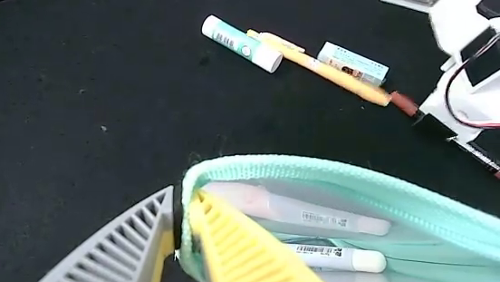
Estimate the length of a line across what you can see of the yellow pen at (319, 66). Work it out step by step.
Physical size ≈ 12.1 cm
Edges: (248, 30), (389, 102)
Size in the image = sqrt((389 - 248)^2 + (102 - 30)^2) = 158 px
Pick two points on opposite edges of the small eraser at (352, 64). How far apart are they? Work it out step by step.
Physical size ≈ 5.2 cm
Edges: (320, 50), (385, 78)
Size in the image = sqrt((385 - 320)^2 + (78 - 50)^2) = 71 px
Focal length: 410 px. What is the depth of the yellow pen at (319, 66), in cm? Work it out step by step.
Distance = focal length * physical size / size in the image = 410 * 12.1 / 158 = 31.4 cm
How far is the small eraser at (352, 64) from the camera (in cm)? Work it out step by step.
Distance = focal length * physical size / size in the image = 410 * 5.2 / 71 = 30.0 cm
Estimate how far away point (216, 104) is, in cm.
31.7
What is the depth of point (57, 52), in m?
0.337
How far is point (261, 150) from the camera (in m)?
0.304
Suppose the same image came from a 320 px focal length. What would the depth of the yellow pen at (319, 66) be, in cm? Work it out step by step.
Distance = focal length * physical size / size in the image = 320 * 12.1 / 158 = 24.5 cm
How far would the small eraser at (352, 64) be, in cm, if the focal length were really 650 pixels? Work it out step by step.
Distance = focal length * physical size / size in the image = 650 * 5.2 / 71 = 47.6 cm
